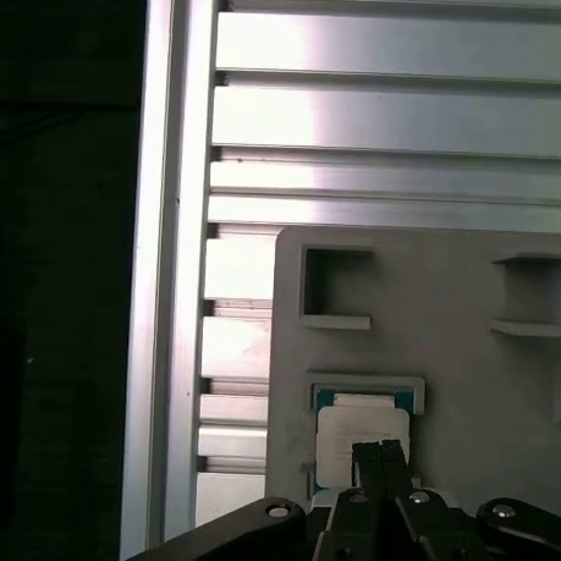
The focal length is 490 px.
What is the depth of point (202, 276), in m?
0.251
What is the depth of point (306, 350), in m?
0.242
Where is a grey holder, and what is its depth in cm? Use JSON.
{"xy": [549, 280], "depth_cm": 23.5}
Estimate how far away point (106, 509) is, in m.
1.072
